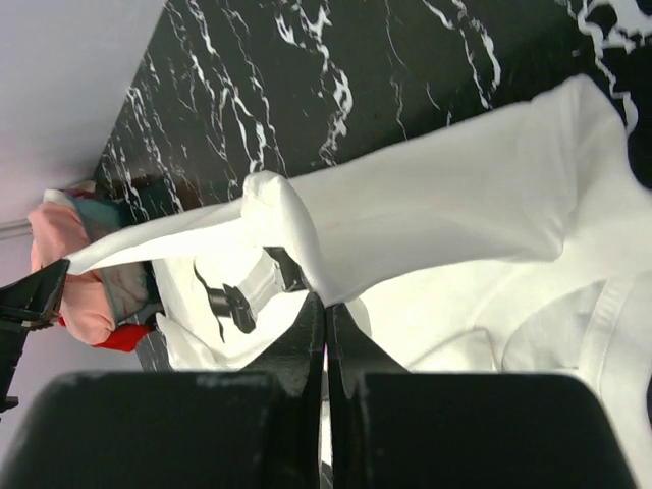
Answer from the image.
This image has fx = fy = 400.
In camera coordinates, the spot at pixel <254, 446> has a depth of 3.1 centimetres.
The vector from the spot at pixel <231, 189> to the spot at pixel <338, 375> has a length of 36.5 centimetres.
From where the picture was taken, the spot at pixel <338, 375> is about 7.6 centimetres away.
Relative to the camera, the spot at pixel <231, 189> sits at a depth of 41.5 centimetres.
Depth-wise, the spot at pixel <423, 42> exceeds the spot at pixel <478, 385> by 19.0 centimetres.
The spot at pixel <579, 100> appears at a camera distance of 17.5 centimetres.
